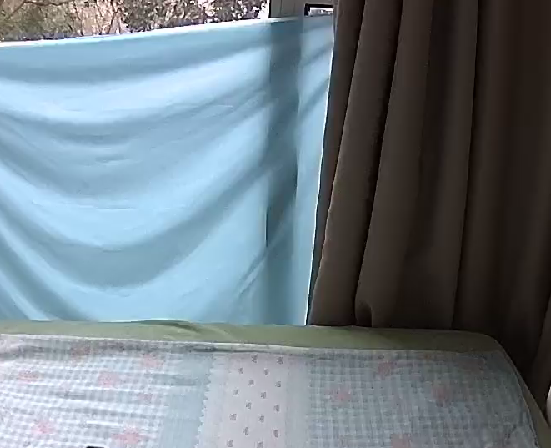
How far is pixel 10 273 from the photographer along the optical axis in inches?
44.95

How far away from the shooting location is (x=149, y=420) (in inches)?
30.67

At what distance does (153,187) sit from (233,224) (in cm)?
18.7

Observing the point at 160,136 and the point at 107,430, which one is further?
the point at 160,136

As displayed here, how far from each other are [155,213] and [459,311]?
0.665 metres

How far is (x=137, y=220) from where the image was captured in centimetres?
108.9

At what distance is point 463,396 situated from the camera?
0.842 m

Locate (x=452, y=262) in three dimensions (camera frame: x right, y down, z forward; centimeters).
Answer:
(33.0, 6.7, 92.7)

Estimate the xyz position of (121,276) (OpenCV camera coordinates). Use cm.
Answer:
(-35.0, 11.0, 113.0)

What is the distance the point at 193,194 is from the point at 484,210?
1.891 feet

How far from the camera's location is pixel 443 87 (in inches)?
33.23

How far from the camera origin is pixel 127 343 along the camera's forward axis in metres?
0.982

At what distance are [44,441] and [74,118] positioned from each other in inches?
25.40

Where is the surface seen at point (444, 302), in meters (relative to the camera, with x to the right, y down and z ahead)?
(0.329, 0.148, 0.958)

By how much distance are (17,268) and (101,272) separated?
0.226 metres

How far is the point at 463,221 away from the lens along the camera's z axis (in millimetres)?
911

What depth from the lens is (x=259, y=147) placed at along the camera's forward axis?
1.025 metres

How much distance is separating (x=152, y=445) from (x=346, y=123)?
2.020ft

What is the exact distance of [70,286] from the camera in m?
1.138

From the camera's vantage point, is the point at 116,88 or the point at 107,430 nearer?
the point at 107,430
